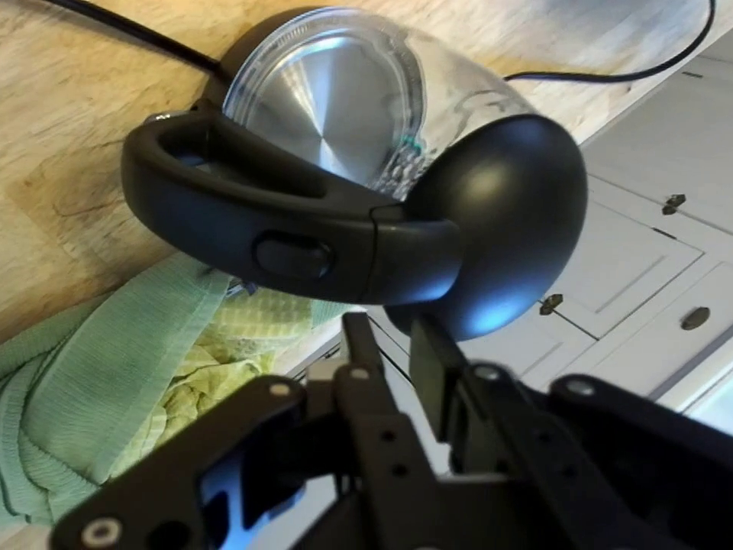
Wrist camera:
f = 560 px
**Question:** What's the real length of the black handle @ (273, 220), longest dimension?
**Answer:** Estimated 15.0 centimetres.

